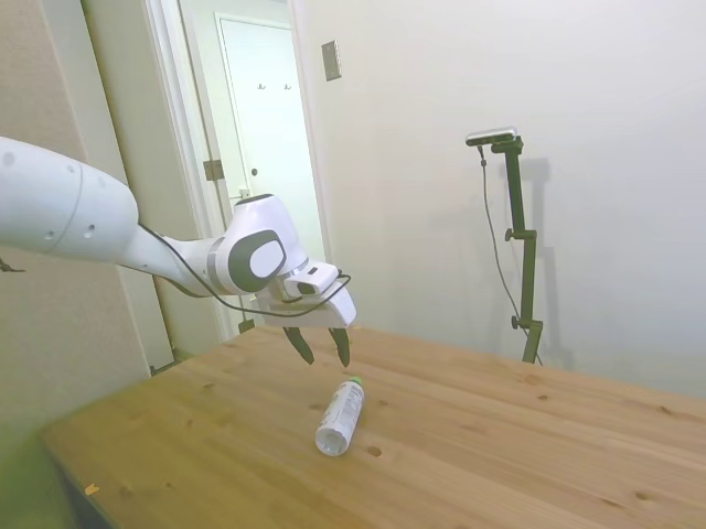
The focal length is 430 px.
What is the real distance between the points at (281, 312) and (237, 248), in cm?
21.3
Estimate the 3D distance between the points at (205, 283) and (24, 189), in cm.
29.1
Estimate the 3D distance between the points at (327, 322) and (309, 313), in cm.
3.7
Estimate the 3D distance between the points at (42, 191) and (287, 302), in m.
0.42
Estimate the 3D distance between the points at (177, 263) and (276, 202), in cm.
18.4
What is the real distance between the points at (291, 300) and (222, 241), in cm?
16.9
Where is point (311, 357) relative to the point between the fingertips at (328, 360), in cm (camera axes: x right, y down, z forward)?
-3.4, -0.2, 2.0
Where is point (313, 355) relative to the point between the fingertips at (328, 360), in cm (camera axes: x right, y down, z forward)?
-3.0, -0.5, 2.6
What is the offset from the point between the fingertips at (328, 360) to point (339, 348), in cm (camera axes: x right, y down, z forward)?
2.3, -3.4, -5.1
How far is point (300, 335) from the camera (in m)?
0.85
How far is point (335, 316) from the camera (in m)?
0.75
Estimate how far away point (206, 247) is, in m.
0.68
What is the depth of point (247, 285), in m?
0.65
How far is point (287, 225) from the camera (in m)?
0.72
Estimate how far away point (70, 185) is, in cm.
44.3
